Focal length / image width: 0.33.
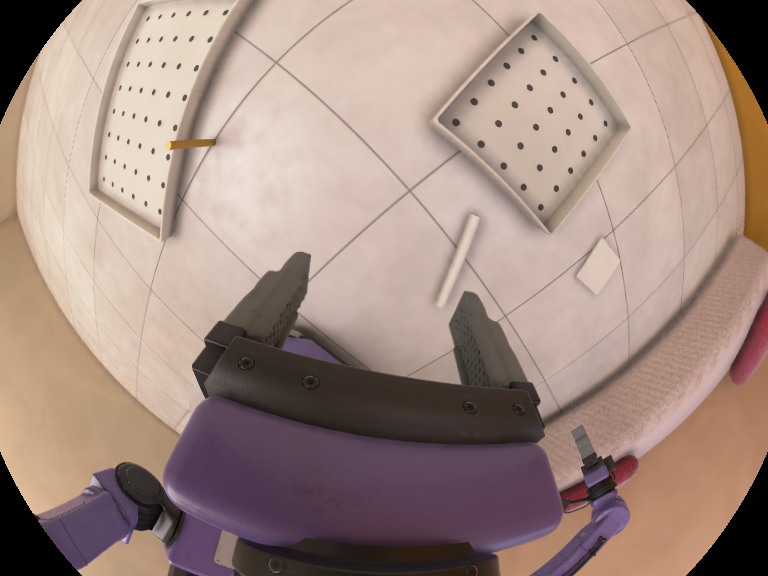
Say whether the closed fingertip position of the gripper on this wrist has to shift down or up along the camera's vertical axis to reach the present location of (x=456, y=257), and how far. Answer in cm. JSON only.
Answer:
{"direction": "up", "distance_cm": 6.0}

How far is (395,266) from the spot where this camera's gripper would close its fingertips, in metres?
0.343

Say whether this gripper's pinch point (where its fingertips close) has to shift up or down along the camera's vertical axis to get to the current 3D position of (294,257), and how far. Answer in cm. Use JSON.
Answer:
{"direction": "up", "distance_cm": 1.9}

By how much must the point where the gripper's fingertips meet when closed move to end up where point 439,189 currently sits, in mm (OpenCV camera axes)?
(98, -177, 262)

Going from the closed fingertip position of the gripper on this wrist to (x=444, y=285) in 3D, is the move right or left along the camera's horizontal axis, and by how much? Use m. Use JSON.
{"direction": "right", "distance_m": 0.120}

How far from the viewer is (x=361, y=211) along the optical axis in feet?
1.447

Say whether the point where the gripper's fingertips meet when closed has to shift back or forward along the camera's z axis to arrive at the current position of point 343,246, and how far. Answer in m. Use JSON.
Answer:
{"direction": "forward", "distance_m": 0.322}

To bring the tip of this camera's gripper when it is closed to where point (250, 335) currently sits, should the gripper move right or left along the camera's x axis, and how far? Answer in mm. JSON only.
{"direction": "left", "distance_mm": 47}

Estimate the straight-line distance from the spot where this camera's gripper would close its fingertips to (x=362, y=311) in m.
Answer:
0.401

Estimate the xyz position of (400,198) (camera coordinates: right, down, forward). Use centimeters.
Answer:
(2.9, -15.9, 42.7)

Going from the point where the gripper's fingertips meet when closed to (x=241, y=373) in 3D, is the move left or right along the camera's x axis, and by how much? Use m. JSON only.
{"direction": "left", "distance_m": 0.036}

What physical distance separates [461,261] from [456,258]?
0.037 ft

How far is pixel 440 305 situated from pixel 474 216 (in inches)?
7.60

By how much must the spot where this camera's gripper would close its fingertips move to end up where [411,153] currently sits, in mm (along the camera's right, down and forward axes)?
(47, -232, 233)

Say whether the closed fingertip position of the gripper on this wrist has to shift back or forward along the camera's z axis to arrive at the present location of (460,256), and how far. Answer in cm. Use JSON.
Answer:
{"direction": "forward", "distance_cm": 30.1}

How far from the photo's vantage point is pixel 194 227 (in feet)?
1.496

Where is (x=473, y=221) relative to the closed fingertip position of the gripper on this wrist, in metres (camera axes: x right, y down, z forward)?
(0.160, -0.121, 0.267)

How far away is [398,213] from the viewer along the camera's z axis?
441mm

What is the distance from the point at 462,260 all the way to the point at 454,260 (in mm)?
16

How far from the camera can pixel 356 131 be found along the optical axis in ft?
1.213
